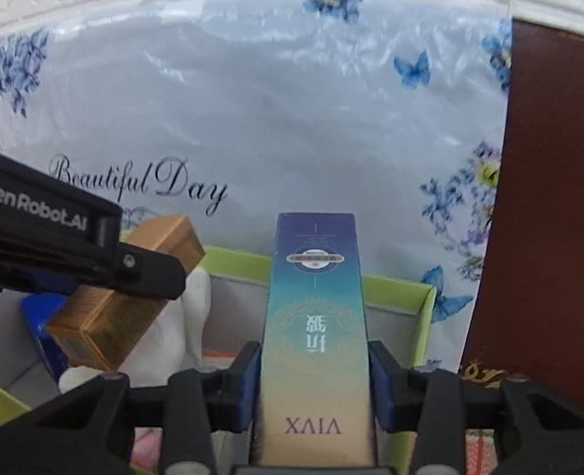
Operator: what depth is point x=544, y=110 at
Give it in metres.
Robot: Around 0.180 metres.
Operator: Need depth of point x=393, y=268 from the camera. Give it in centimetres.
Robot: Around 23.9 centimetres.
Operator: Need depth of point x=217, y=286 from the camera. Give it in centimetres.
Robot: Around 27.6 centimetres.
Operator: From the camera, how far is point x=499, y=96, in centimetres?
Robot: Around 18.6 centimetres.
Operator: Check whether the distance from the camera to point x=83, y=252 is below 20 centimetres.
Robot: Yes.
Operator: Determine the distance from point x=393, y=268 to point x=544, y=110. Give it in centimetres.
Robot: Around 12.1 centimetres.
